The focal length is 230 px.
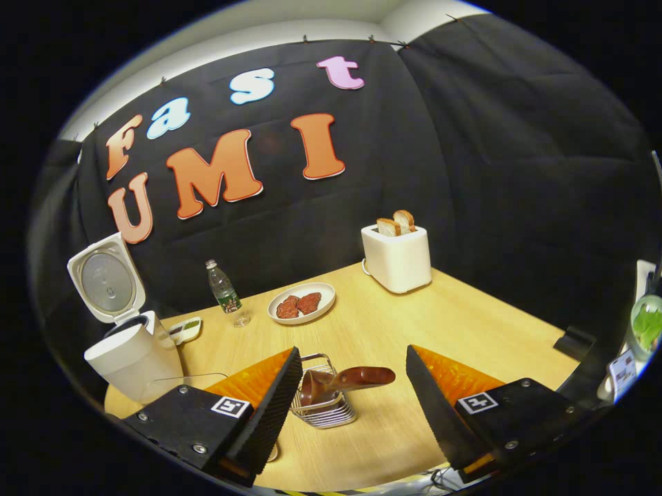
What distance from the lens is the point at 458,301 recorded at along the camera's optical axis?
0.410 meters

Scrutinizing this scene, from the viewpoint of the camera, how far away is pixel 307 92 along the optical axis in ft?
2.232

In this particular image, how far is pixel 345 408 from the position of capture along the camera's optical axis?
8.13 inches

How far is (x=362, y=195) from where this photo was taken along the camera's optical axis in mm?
825

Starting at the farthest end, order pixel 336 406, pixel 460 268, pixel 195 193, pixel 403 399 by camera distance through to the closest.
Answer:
pixel 460 268 > pixel 195 193 > pixel 403 399 > pixel 336 406

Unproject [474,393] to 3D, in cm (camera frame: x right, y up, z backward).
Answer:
(6.4, -7.7, -6.4)

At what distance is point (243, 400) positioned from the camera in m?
0.074

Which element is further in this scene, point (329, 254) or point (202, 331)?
point (329, 254)

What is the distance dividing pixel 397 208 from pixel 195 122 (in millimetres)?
948

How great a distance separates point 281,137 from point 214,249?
53.5cm

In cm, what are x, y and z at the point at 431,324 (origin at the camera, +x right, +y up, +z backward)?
(19.2, -17.0, -37.3)

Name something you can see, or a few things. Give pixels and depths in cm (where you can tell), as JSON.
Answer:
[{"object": "wooden table", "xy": [459, 324], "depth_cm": 34.4}, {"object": "dark wooden spoon", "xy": [348, 380]}, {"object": "white toaster", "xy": [396, 255], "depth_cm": 47.8}, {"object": "cooker", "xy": [130, 355]}, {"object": "wire chopstick holder", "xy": [325, 409]}, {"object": "small white dish", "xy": [186, 330], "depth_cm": 59.5}]

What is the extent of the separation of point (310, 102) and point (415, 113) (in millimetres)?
469

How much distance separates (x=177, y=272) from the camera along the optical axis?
74.8 centimetres

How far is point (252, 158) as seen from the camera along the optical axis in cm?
71.7

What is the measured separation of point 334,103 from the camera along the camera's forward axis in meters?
0.712

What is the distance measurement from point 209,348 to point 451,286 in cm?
66.8

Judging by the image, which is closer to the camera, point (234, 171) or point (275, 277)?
point (234, 171)
